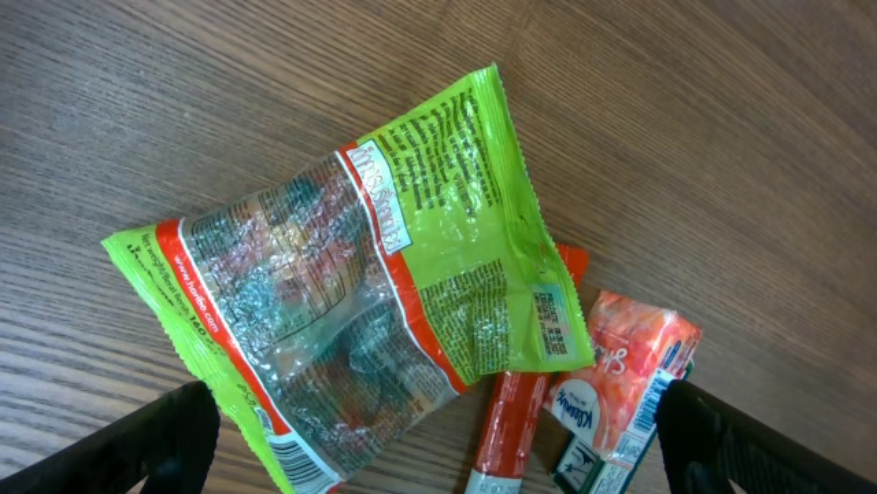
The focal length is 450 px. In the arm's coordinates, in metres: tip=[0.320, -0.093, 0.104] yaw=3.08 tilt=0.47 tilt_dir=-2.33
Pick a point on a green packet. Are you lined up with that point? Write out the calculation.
Green packet: at (370, 286)
Going straight down, the gripper lands at: (366, 306)
Error right in the image ≈ 0.003 m
Error up in the image ≈ 0.008 m
Image right, in the arm's axes = (cos(yaw), sin(yaw)) = (cos(3.08), sin(3.08)) = (-0.998, 0.062)
Image up, in the arm's axes = (-sin(yaw), cos(yaw)) = (-0.062, -0.998)
Move = error right × image right + error up × image up = 0.003 × (-0.998, 0.062) + 0.008 × (-0.062, -0.998) = (-0.003, -0.008) m
Target = tip + move = (0.320, -0.093) + (-0.003, -0.008) = (0.317, -0.101) m
Length of the move = √((-0.003)² + (-0.008)²) = 0.009 m
Lined up (within 0.02 m)? 0.009 < 0.02, so yes
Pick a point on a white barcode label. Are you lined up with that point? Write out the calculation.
White barcode label: at (640, 426)
Going straight down, the gripper lands at: (366, 306)
Error right in the image ≈ 0.119 m
Error up in the image ≈ -0.055 m
Image right, in the arm's axes = (cos(yaw), sin(yaw)) = (cos(3.08), sin(3.08)) = (-0.998, 0.062)
Image up, in the arm's axes = (-sin(yaw), cos(yaw)) = (-0.062, -0.998)
Move = error right × image right + error up × image up = 0.119 × (-0.998, 0.062) + (-0.055) × (-0.062, -0.998) = (-0.115, 0.062) m
Target = tip + move = (0.320, -0.093) + (-0.115, 0.062) = (0.205, -0.031) m
Length of the move = √((-0.115)² + 0.062²) = 0.131 m
Lined up (within 0.02 m)? 0.131 ≥ 0.02, so no
